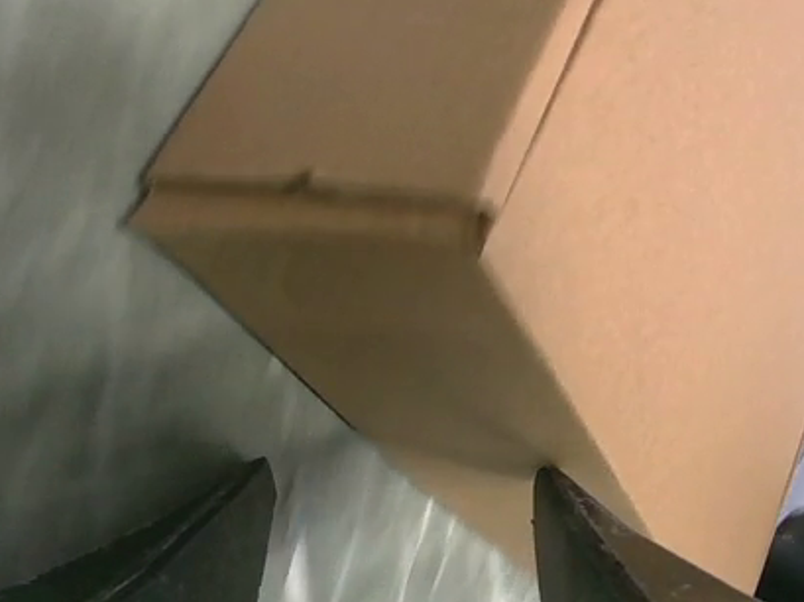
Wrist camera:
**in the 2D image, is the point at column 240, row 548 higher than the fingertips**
No

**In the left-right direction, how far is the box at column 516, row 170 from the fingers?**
Right by 1.7 centimeters

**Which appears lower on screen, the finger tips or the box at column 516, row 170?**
The finger tips

